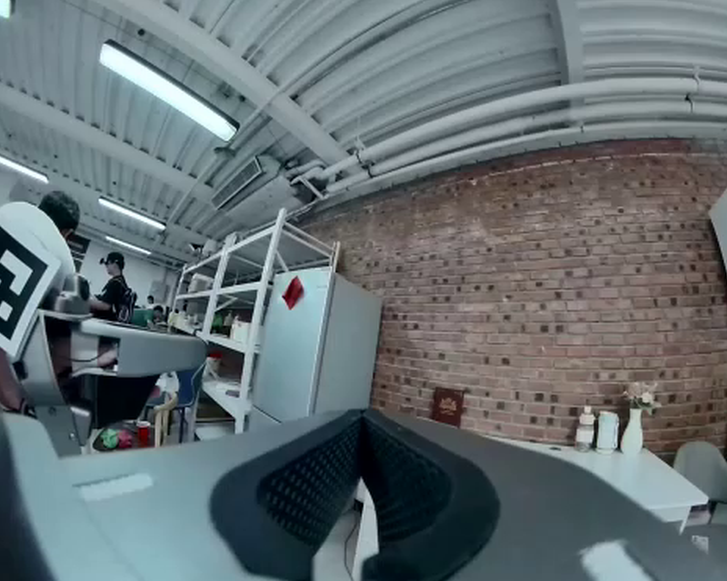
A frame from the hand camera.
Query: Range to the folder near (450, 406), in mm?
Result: 1160 mm
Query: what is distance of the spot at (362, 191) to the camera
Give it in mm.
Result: 2147 mm
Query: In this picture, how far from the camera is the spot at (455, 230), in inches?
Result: 58 in
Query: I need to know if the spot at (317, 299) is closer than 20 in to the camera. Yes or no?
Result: no
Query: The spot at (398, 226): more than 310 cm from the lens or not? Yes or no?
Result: no
